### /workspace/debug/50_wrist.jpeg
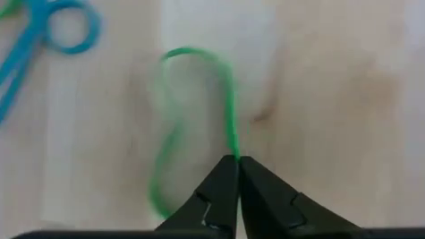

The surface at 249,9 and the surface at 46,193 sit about 104 mm from each other.
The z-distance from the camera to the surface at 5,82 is 113 mm.
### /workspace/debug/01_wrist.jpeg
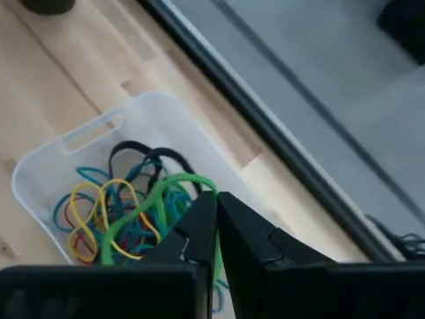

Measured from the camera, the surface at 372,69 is 2013 mm away.
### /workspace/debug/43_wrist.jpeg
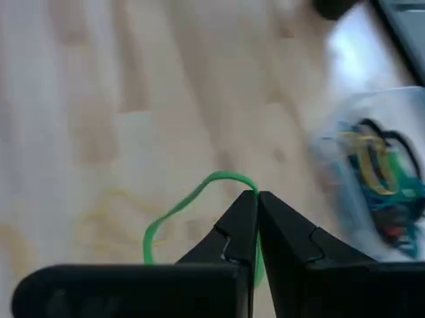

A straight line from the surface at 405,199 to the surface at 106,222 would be 312 mm long.
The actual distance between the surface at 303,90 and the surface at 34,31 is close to 322 mm.
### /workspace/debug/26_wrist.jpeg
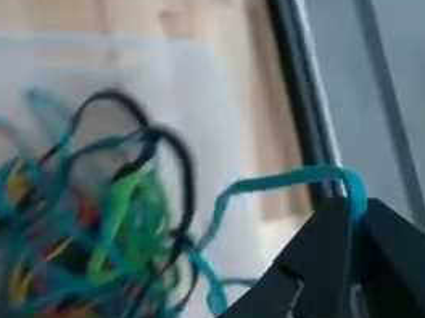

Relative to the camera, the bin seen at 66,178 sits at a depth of 300 mm.
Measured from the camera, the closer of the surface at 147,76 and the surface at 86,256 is the surface at 86,256.
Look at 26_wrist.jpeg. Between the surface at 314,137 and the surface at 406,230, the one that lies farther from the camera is the surface at 314,137.
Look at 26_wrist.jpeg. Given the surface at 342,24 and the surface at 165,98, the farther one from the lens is the surface at 342,24.
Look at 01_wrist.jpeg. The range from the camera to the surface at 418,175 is 1775 mm.
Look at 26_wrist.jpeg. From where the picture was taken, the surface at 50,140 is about 325 mm away.
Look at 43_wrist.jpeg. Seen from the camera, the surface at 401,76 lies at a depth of 433 mm.
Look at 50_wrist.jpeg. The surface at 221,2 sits 107 mm from the camera.
